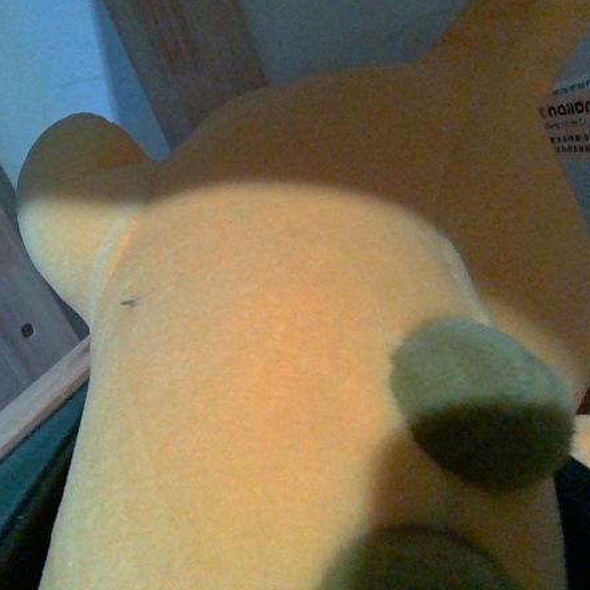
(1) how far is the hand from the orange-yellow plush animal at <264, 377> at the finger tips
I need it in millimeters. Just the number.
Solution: 42
